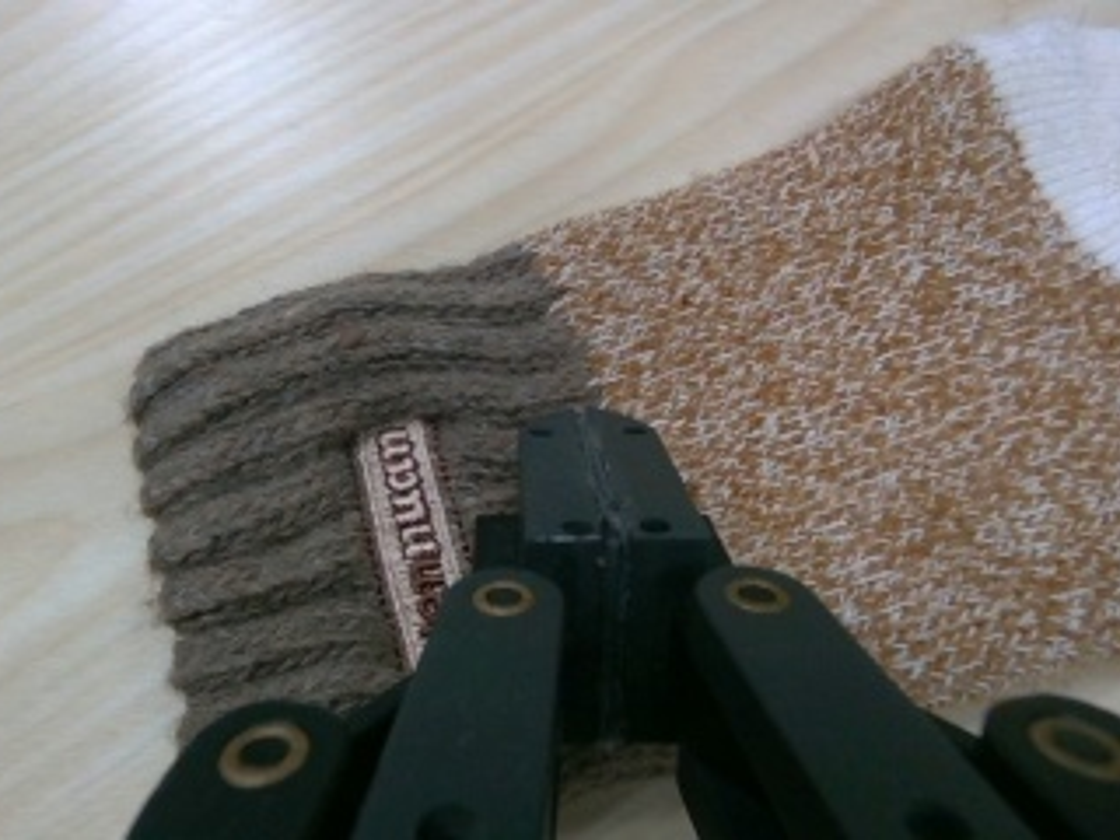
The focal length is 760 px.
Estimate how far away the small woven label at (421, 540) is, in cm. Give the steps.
Physical size: about 1.1 cm
Endpoints: (375, 551), (457, 532)
Size in the image = sqrt((457 - 375)^2 + (551 - 532)^2) = 84 px
Depth = focal length * physical size / size in the image = 760 * 1.1 / 84 = 10.0 cm
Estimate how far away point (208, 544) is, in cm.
9.9
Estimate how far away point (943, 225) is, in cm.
13.5
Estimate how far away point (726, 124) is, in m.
0.147
